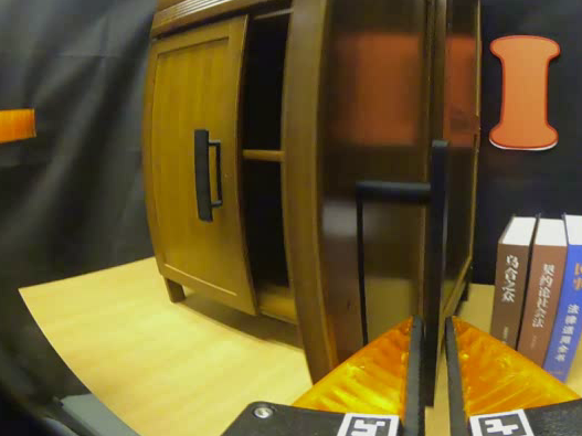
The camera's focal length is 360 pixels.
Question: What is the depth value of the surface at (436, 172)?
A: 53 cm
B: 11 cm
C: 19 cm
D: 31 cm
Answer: B

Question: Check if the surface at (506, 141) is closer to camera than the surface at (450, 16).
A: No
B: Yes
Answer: A

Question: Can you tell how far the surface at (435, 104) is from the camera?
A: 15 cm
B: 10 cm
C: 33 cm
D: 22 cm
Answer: C

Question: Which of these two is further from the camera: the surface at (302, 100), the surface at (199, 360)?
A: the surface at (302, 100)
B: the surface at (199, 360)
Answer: B

